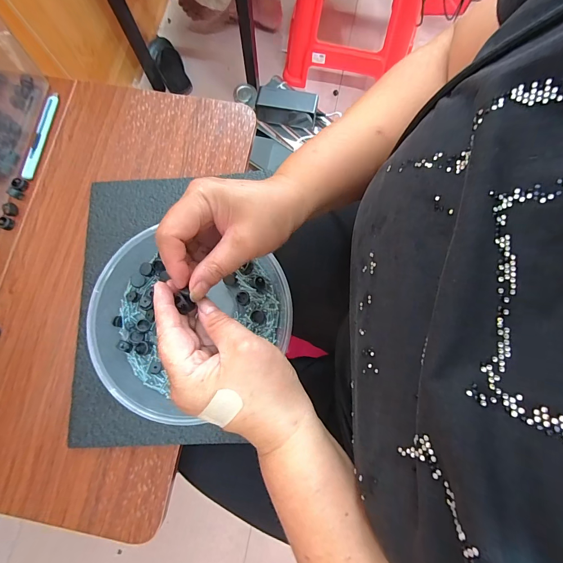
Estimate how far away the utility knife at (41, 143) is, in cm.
47.2
